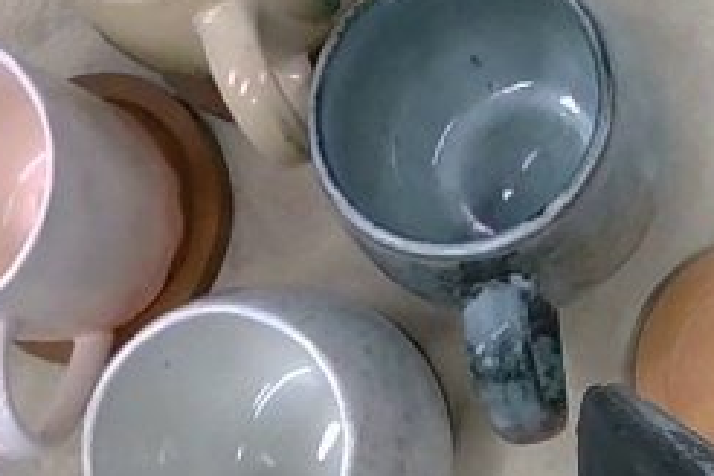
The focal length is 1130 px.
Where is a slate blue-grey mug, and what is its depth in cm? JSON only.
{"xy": [486, 149], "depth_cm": 36.0}
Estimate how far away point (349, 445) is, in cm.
27.8
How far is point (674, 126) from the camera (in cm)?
35.4
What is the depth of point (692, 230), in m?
0.346
